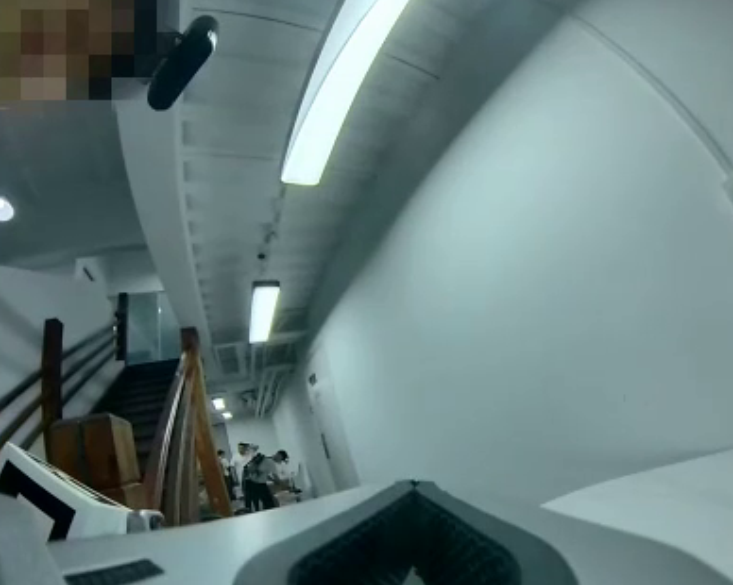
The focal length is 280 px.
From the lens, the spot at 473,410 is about 110.7 centimeters away.
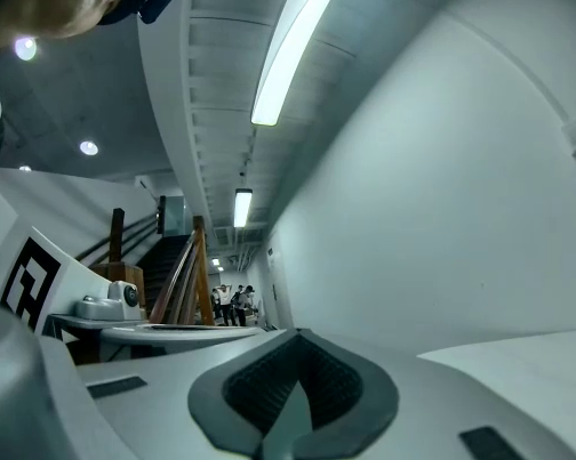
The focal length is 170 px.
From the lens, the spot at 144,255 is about 296.7 centimeters away.
